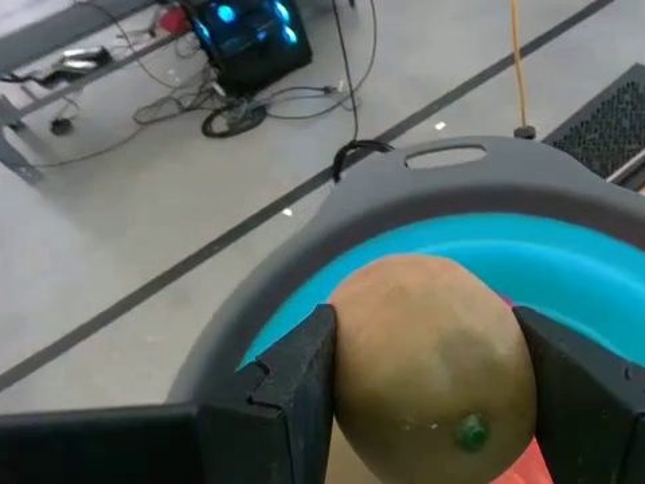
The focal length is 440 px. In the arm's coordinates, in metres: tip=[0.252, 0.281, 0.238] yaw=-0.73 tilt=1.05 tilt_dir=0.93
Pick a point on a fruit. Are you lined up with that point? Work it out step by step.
Fruit: pixel (433, 383)
Going straight down, the gripper lands at: (428, 322)
Gap right in the picture ≈ 0.000 m
Gap up in the picture ≈ -0.023 m
Picture right, in the arm's axes = (cos(yaw), sin(yaw)) = (cos(-0.73), sin(-0.73)) = (0.745, -0.667)
Picture up, in the arm's axes = (-sin(yaw), cos(yaw)) = (0.667, 0.745)
Move = gap right · picture right + gap up · picture up = 0.000 · (0.745, -0.667) + (-0.023) · (0.667, 0.745) = (-0.015, -0.017) m
Goal = tip + move = (0.252, 0.281) + (-0.015, -0.017) = (0.237, 0.264) m
Length of the move = √((-0.015)² + (-0.017)²) = 0.023 m
Lined up (within 0.02 m)? 0.023 ≥ 0.02, so no
